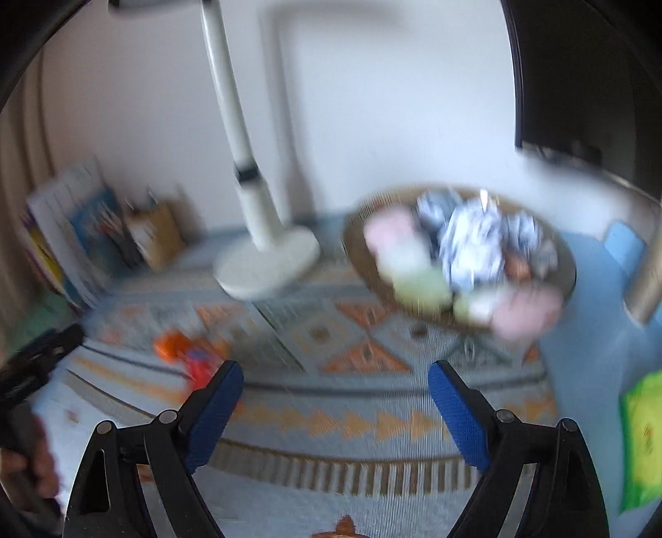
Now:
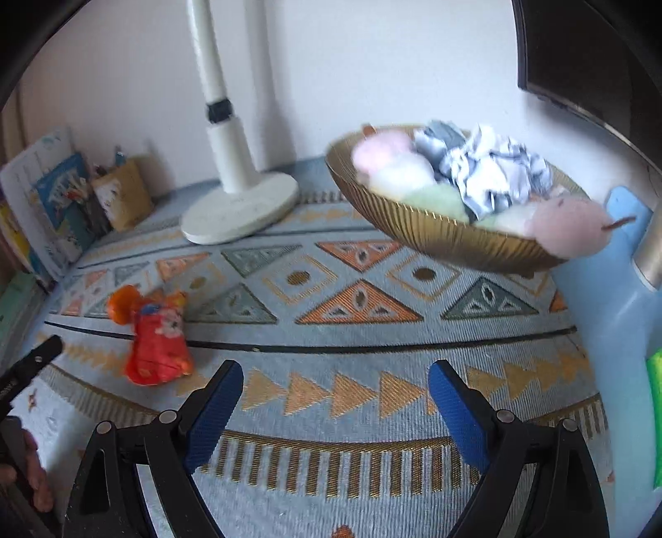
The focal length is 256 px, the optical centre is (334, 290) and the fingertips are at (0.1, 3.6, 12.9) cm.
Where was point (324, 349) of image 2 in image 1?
[338, 392]
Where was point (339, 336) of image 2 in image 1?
[349, 383]
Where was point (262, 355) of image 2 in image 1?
[293, 395]
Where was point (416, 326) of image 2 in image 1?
[407, 377]
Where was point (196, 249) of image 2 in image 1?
[230, 298]
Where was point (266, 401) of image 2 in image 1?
[295, 428]
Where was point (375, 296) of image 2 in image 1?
[378, 352]
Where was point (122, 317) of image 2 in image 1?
[170, 357]
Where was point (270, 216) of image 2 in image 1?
[295, 273]
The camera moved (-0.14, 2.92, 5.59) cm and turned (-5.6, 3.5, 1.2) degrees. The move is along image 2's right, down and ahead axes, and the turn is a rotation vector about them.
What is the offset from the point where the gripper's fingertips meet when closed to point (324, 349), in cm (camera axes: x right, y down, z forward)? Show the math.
In image 1: (338, 392)
Lens distortion: too large to triangulate
Depth by eye ≈ 15.5 cm
Right of the camera = (x - centre x) · depth / focal length = (324 - 334) · 15.5 / 256 = -0.6 cm
Down from the camera = (y - centre y) · depth / focal length = (349 - 290) · 15.5 / 256 = 3.6 cm
Offset = (right, down, depth) - fingertips = (-0.6, 3.6, 15.5) - (0.1, 3.6, 12.9) = (-0.7, 0.0, 2.6) cm
Would closing now pinch that exact spot? no
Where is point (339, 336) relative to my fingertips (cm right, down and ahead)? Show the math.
In image 1: (349, 383)
Lens distortion: too large to triangulate
Depth by eye ≈ 16.0 cm
Right of the camera = (x - centre x) · depth / focal length = (339 - 334) · 16.0 / 256 = 0.3 cm
Down from the camera = (y - centre y) · depth / focal length = (336 - 290) · 16.0 / 256 = 2.9 cm
Offset = (right, down, depth) - fingertips = (0.3, 2.9, 16.0) - (0.1, 3.6, 12.9) = (0.2, -0.7, 3.1) cm
Would closing now pinch that exact spot? no
